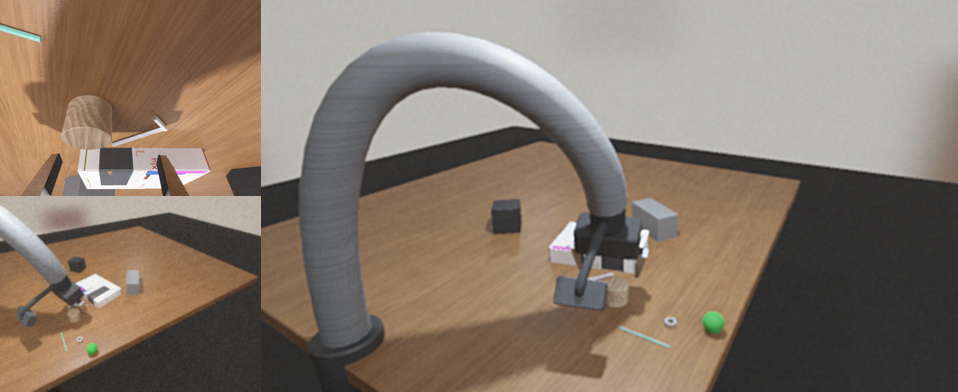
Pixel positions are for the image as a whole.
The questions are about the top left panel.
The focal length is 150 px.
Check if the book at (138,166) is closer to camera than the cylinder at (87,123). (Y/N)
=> N.
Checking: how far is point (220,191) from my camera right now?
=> About 0.526 m.
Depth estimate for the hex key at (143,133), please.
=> About 0.175 m.
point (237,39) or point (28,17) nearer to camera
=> Point (28,17).
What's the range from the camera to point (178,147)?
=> About 0.220 m.
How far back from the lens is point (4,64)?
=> About 0.096 m.
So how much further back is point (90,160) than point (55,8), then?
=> About 0.117 m.
